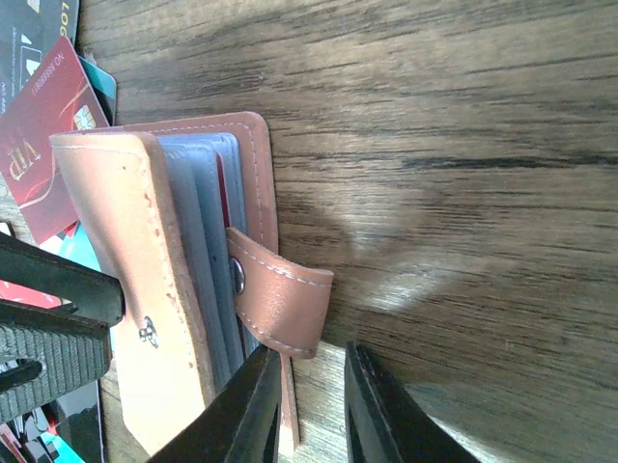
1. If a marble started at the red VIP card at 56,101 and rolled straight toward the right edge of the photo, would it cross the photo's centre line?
Yes
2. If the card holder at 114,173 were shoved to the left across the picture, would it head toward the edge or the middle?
The edge
